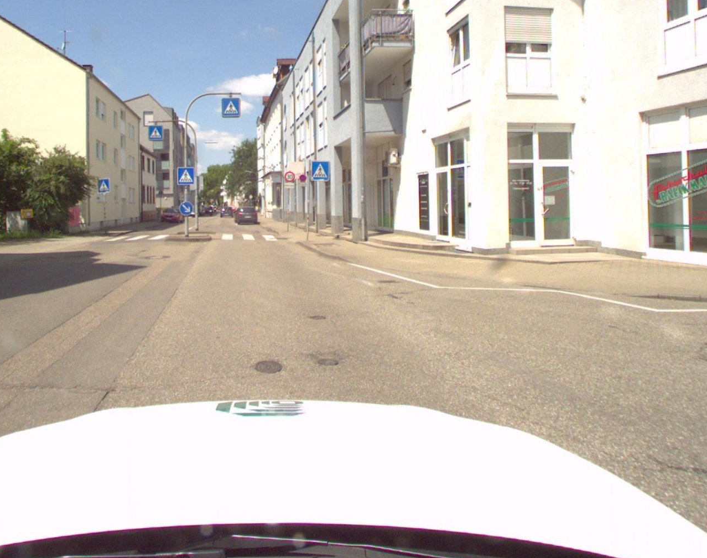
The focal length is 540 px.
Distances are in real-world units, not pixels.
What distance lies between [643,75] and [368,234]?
10.6 m

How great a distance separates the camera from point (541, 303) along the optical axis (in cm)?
879

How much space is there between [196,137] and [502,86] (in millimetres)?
18757

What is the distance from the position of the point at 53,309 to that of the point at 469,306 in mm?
6174

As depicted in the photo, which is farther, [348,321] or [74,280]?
[74,280]

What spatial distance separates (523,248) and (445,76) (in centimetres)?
544

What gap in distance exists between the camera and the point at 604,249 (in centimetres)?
1498

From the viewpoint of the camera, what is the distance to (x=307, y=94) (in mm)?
30294

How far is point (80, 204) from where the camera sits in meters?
29.2

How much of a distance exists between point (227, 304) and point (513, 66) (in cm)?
1030

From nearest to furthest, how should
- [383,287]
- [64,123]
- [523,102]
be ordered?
[383,287] → [523,102] → [64,123]

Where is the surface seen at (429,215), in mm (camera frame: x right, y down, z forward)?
(2274, -2069, 17824)

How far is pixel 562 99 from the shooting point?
14.7m

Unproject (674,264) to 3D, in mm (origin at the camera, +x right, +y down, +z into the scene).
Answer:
(6586, -437, 12968)

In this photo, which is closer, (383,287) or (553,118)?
(383,287)

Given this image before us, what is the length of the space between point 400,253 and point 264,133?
51265mm

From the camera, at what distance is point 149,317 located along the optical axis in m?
7.21

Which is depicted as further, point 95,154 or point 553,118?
point 95,154

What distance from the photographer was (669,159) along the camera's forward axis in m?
15.9

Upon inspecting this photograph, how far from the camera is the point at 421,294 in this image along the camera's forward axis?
9.63 m

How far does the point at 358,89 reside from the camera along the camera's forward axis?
19.2 metres

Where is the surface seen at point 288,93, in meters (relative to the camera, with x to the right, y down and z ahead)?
(-4.89, -13.52, 38.13)

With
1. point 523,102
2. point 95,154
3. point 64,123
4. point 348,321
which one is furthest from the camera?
point 95,154
